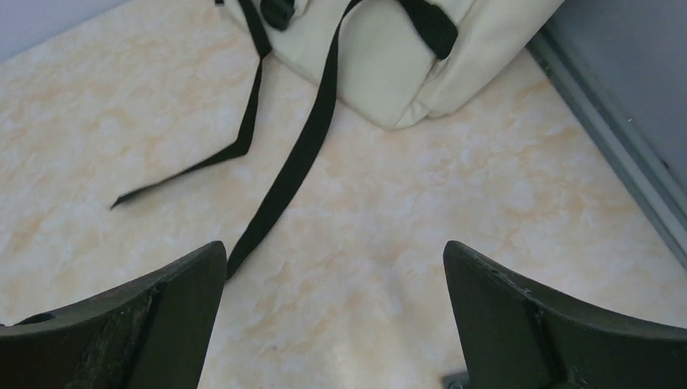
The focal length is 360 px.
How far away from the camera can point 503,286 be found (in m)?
0.096

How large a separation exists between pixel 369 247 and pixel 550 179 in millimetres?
162

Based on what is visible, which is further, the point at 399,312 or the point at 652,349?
the point at 399,312

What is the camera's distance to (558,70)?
34.1 centimetres

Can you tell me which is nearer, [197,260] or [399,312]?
[197,260]

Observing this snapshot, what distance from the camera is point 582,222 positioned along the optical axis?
0.287 metres

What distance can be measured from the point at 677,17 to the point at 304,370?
391 millimetres

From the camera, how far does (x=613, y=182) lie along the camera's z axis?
0.291m

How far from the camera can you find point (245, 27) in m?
0.402

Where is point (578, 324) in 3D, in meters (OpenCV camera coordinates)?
(0.045, 0.025, 0.069)

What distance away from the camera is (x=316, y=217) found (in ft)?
1.079

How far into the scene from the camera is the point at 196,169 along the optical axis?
0.365m

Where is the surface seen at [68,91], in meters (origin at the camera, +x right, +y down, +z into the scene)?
(-0.330, -0.124, 0.433)

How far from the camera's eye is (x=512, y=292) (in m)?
0.092

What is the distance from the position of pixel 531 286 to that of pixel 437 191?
223mm

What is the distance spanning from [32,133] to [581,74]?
598mm

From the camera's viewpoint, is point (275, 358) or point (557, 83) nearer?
point (275, 358)
